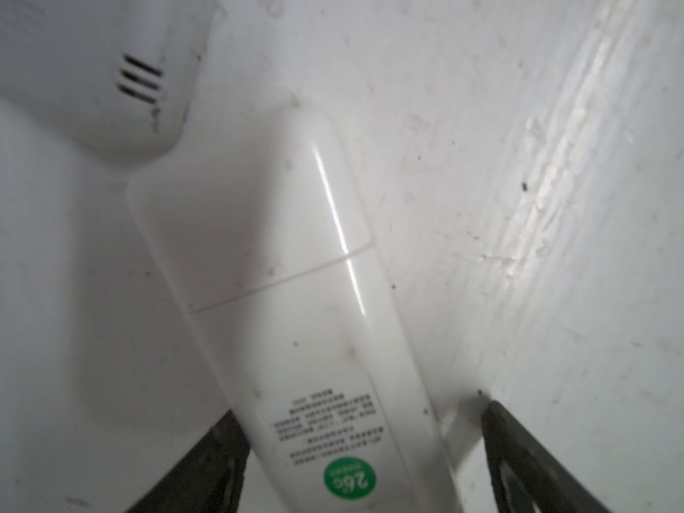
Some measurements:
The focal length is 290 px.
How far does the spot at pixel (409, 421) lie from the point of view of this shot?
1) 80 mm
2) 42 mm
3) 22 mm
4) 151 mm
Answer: 1)
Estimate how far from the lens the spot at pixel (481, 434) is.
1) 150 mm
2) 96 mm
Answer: 2)
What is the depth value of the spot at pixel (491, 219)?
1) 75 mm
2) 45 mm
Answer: 1)
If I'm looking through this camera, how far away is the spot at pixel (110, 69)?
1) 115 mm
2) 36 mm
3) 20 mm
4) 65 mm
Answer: 4)
